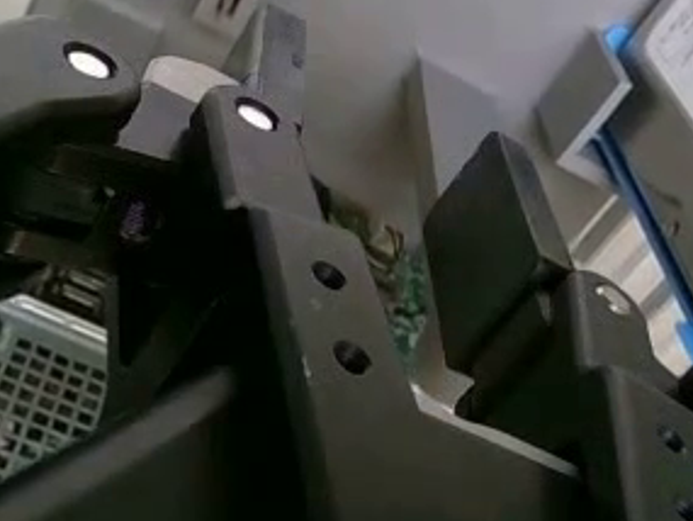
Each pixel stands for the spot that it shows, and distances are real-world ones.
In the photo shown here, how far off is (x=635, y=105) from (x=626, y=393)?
0.661 ft

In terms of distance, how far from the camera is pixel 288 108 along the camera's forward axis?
119mm

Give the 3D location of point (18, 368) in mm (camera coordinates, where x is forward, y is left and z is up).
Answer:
(293, 98, -32)

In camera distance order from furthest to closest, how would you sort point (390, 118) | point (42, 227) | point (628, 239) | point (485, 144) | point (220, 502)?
point (628, 239), point (390, 118), point (485, 144), point (42, 227), point (220, 502)

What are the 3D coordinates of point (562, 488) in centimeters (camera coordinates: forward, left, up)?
(9.1, -2.0, -2.1)

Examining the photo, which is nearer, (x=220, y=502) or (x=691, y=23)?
(x=220, y=502)

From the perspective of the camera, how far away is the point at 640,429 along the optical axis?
97 mm

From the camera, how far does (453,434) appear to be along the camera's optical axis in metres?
0.088

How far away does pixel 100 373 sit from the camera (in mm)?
311

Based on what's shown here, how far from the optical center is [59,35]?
0.105m

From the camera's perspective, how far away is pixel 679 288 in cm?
24.2

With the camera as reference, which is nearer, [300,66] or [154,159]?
[154,159]

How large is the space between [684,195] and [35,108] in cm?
19.9

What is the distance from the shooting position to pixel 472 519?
3.17 inches

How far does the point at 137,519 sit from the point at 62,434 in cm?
23.2

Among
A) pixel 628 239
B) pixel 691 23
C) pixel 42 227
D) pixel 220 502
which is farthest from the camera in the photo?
pixel 628 239

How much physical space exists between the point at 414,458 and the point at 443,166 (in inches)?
7.53

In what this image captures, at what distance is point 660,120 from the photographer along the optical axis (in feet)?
0.894

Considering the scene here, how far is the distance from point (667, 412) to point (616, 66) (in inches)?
8.02

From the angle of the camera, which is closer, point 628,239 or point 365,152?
point 365,152

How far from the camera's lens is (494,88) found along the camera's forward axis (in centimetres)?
31.8

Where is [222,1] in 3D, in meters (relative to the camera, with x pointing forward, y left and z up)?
(0.279, 0.037, 0.077)
